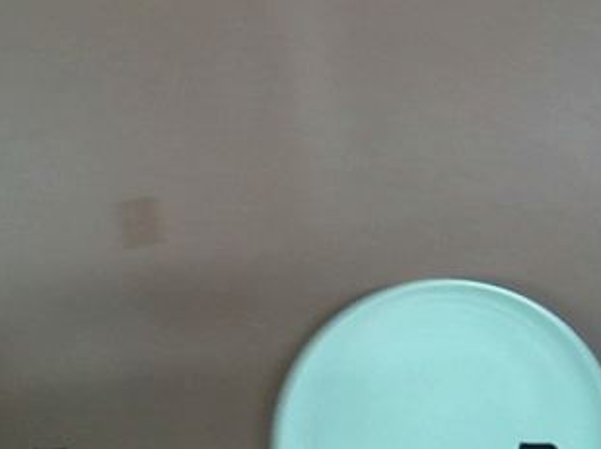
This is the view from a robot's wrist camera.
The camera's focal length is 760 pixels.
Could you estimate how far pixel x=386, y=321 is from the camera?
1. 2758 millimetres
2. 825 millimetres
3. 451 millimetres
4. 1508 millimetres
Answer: 3
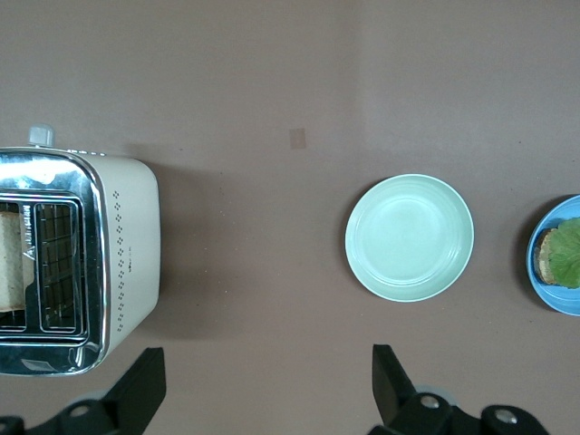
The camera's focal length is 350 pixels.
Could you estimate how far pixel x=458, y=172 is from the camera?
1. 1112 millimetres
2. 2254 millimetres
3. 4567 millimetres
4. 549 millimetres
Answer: 4
